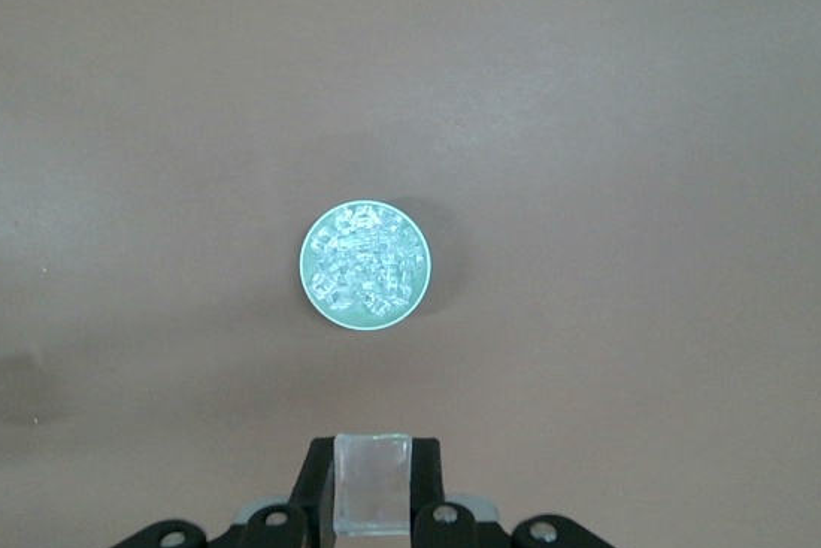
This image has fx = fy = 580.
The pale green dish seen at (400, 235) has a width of 13 cm.
